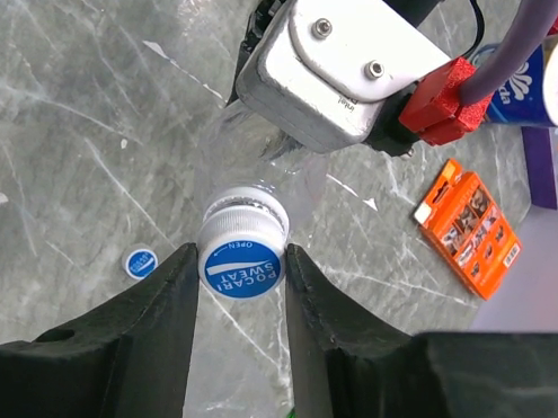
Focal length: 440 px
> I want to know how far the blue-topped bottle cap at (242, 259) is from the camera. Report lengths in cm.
14.0 centimetres or so.
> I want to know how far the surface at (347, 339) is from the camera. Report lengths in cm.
7.3 centimetres or so.
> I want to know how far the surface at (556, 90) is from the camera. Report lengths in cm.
50.0 centimetres or so.
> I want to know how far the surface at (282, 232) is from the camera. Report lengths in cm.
14.9 centimetres or so.
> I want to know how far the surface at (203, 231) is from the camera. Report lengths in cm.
14.5 centimetres or so.
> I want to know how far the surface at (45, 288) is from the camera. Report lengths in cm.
37.3 centimetres or so.
